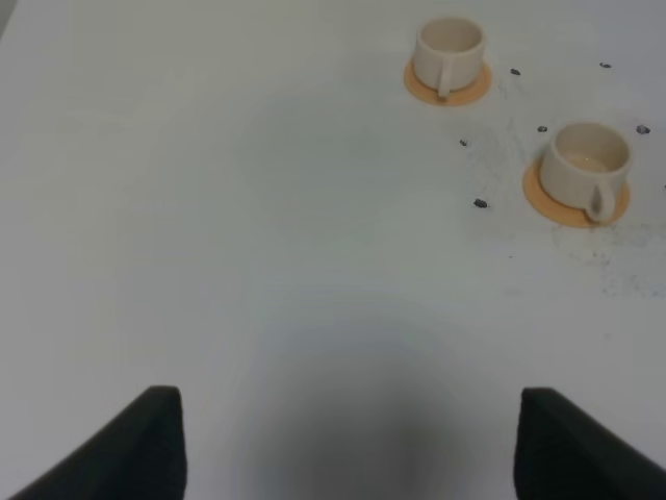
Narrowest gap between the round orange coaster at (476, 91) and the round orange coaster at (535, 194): 8.2 cm
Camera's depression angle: 54°
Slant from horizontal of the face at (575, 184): 87°
